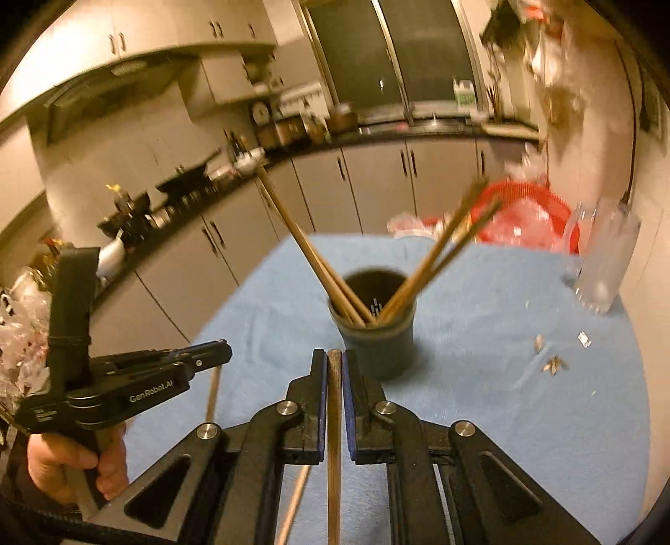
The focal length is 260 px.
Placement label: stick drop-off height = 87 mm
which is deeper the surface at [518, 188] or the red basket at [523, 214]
Looks like the surface at [518, 188].

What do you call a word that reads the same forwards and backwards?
It is called a palindrome.

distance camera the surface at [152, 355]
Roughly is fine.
19 centimetres.

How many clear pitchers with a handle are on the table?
One

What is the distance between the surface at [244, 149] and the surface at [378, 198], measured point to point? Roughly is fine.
I'd say 100 centimetres.

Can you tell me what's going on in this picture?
In a kitchen, a black gripper holds a thin wooden stick over a blue-covered table with a dark cup of sticks, while a hand holds another black device on the left.

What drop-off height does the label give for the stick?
87 mm

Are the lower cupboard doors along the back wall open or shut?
Shut

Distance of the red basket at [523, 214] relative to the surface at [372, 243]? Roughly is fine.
Best guess: 42 centimetres.

